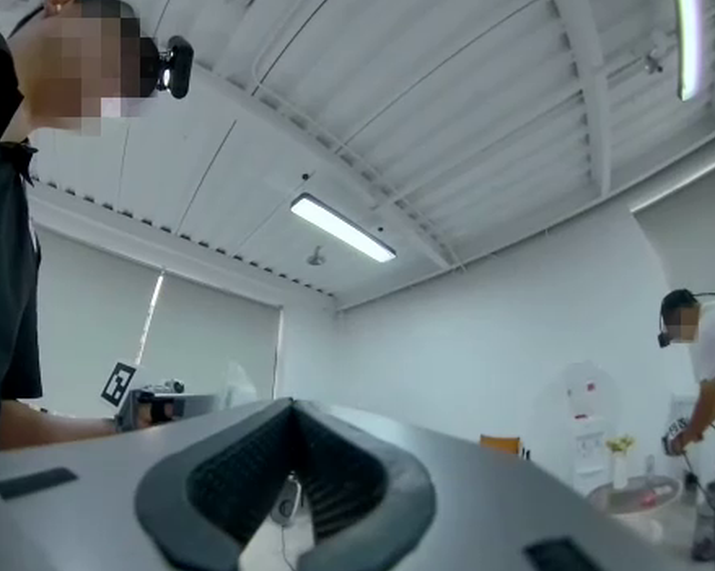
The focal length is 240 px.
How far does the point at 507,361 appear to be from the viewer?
2.546 meters

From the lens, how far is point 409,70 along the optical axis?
4.297 feet

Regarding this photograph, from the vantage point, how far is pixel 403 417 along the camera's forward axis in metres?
3.069

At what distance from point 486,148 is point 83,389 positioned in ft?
14.919

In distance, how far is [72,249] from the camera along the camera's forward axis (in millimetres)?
1587

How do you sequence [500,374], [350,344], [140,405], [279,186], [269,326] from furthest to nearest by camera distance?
[350,344], [269,326], [500,374], [279,186], [140,405]

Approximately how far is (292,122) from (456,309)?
276.5 centimetres

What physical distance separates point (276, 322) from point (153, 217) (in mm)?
2288

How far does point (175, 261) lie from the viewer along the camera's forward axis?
249.8 cm

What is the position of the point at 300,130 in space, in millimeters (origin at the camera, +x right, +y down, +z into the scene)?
(-371, -1136, 1566)

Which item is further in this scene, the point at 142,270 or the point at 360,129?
the point at 142,270

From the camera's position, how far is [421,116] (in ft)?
5.305

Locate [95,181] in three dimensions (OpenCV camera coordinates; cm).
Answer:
(-258.0, -109.2, 145.4)

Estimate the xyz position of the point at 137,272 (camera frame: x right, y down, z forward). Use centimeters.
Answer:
(-261.7, -15.2, 219.1)

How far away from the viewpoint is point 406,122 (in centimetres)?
166.0

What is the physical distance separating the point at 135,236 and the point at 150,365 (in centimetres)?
153.7

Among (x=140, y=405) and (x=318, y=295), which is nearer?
(x=140, y=405)

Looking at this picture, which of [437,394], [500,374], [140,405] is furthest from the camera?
[437,394]

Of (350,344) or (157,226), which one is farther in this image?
(350,344)

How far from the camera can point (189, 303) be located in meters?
2.635

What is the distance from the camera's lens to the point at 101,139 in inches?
45.04

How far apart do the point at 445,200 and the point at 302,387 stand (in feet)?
9.954

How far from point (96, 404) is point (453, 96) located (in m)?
4.289
